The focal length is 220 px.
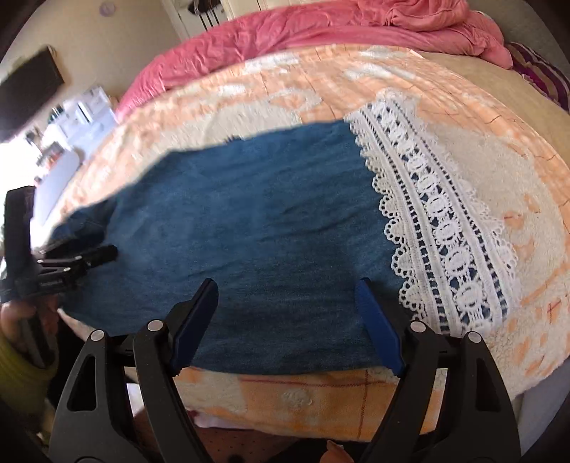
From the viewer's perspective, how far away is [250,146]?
0.21 meters

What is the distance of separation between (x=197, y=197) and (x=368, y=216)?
14.0cm

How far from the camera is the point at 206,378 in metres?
0.12

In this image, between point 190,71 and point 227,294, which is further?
point 190,71

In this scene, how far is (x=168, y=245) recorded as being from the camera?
16.4 centimetres

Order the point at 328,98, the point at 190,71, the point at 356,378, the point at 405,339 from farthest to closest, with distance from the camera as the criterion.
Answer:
the point at 190,71 → the point at 328,98 → the point at 356,378 → the point at 405,339

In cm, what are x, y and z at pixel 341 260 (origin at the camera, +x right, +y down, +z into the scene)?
(3.3, 1.9, 12.3)

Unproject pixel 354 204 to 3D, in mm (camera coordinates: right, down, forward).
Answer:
(46, -15, 139)

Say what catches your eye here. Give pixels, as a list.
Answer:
- lace hem [438, 227]

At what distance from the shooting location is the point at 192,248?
0.497ft

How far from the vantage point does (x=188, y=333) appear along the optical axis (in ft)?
0.24

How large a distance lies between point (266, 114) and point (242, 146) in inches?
4.05

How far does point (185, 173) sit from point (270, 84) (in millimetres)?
270

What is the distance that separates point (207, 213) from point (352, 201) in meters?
0.11

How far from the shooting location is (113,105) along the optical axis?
3.659 ft

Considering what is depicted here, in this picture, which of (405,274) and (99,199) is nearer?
(405,274)

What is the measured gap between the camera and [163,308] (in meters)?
0.13

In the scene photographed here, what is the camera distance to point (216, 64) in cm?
63.2
